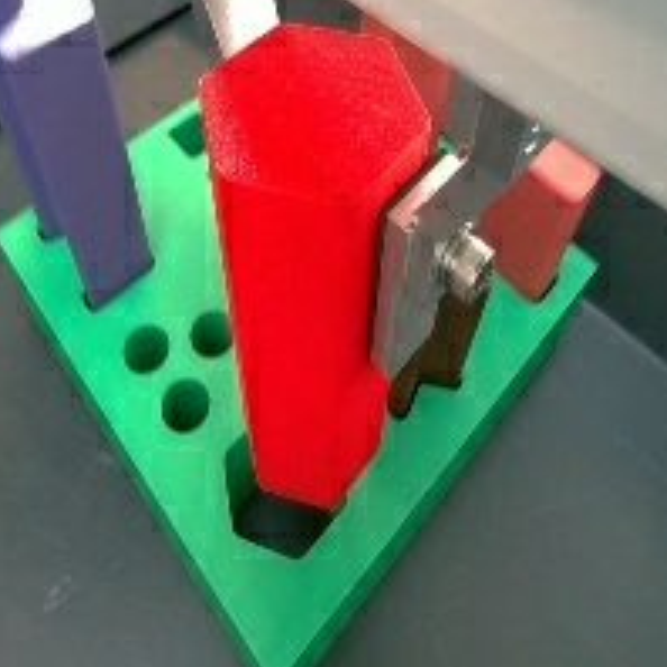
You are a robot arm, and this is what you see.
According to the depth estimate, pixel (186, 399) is 9.7 inches from the camera.
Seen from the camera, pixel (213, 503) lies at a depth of 8.3 inches.
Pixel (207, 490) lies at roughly 8.4 inches from the camera.
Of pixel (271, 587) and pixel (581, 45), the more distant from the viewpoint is pixel (271, 587).
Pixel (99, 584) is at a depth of 9.4 inches.
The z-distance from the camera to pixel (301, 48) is 4.9 inches.
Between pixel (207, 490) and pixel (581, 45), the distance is 7.3 inches.
